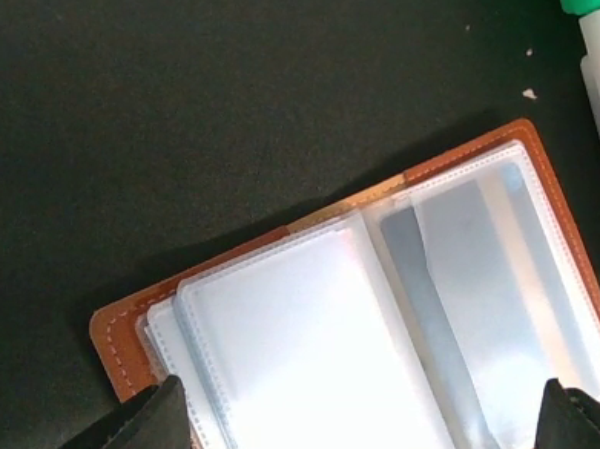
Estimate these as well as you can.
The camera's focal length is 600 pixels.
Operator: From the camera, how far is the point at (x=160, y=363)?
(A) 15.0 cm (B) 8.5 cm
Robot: (A) 15.0 cm
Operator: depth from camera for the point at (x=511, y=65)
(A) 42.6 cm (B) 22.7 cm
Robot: (B) 22.7 cm
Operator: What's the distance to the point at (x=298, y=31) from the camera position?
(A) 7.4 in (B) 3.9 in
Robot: (A) 7.4 in
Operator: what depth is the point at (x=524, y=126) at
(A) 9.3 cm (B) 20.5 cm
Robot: (B) 20.5 cm
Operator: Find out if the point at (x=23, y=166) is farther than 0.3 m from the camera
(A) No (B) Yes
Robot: (A) No
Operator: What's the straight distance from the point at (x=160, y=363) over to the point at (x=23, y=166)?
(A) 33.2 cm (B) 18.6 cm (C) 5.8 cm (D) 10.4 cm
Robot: (C) 5.8 cm
